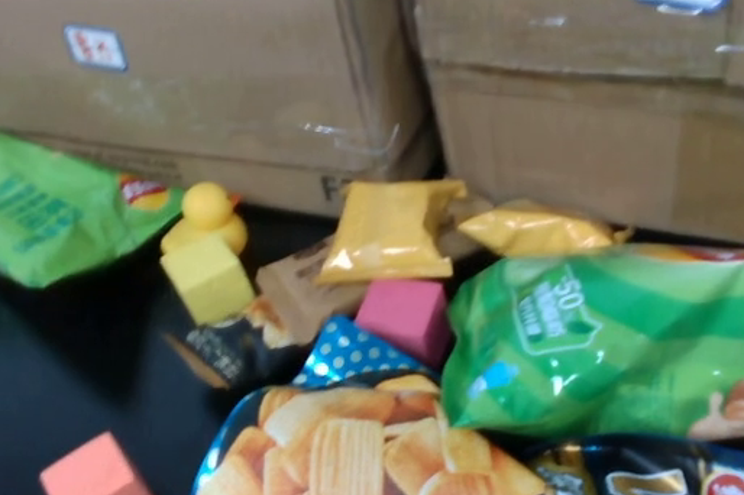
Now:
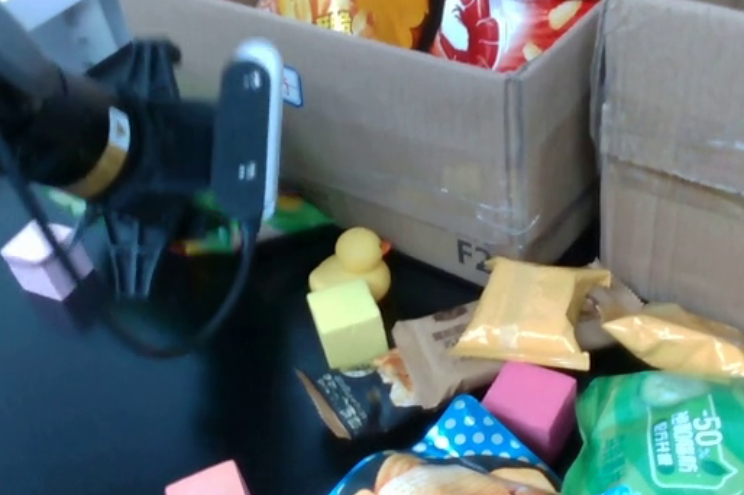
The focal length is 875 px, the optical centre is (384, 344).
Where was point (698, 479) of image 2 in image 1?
[567, 341]
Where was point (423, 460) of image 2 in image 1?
[304, 389]
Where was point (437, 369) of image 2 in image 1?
[307, 305]
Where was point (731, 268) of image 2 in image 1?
[570, 152]
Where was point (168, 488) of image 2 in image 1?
[43, 473]
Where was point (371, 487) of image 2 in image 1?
[254, 422]
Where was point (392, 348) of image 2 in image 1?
[259, 295]
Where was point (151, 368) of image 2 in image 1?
[9, 366]
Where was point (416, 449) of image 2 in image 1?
[296, 381]
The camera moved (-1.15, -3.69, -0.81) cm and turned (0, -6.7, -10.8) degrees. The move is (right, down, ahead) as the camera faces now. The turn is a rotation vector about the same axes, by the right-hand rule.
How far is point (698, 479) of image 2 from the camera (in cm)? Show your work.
In image 1: (567, 341)
Lens distortion: small
Corrected for the turn = (567, 341) rotated by (0, 6.7, 10.8) degrees = (674, 386)
Disparity in y = 386 - 479 = -93 px
Pixels from centre = 386 - 344 = 42 px
Depth = (focal length · move down - pixels from centre · move ahead) / disparity = (875 · (-3.69) - 42 · (-0.81)) / (-93) = (-3228.75 - (-34.02)) / (-93) = -3194.73 / (-93) = 34.4 cm
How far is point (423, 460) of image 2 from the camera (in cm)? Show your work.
In image 1: (304, 389)
Lens distortion: small
Corrected for the turn = (304, 389) rotated by (0, 6.7, 10.8) degrees = (399, 383)
Disparity in y = 383 - 460 = -77 px
Pixels from centre = 383 - 344 = 39 px
Depth = (focal length · move down - pixels from centre · move ahead) / disparity = (875 · (-3.69) - 39 · (-0.81)) / (-77) = (-3228.75 - (-31.59)) / (-77) = -3197.16 / (-77) = 41.5 cm
